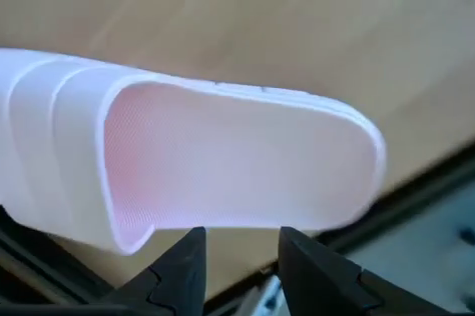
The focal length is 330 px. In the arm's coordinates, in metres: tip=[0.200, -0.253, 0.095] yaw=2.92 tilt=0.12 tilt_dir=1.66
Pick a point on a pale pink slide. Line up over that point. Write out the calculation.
Pale pink slide: pixel (15, 105)
Spot straight below the gripper: (217, 151)
Offset right in the picture ~ -0.099 m
Offset up in the picture ~ 0.030 m
Picture right, in the arm's axes = (cos(yaw), sin(yaw)) = (cos(2.92), sin(2.92)) = (-0.976, 0.220)
Picture up, in the arm's axes = (-sin(yaw), cos(yaw)) = (-0.220, -0.976)
Move = offset right * picture right + offset up * picture up = -0.099 * (-0.976, 0.220) + 0.030 * (-0.220, -0.976) = (0.090, -0.051) m
New position = tip + move = (0.200, -0.253) + (0.090, -0.051) = (0.290, -0.304) m
Length of the move = sqrt(0.090**2 + (-0.051)**2) = 0.103 m
Lined up before moving (within 0.02 m)? 0.103 >= 0.02, so no
